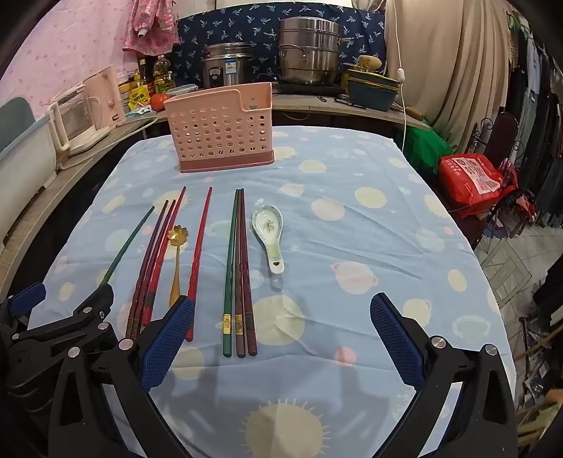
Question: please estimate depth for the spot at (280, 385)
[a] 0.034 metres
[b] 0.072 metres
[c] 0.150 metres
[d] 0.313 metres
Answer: [c]

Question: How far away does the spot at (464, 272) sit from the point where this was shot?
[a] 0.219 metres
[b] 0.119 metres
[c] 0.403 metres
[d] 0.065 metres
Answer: [a]

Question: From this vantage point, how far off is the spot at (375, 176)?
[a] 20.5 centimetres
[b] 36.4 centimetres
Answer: [b]

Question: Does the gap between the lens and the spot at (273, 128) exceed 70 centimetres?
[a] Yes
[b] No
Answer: [b]

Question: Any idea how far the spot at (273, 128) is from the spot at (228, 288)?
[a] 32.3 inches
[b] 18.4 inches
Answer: [b]

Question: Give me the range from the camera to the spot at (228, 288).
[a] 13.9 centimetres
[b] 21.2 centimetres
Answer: [b]

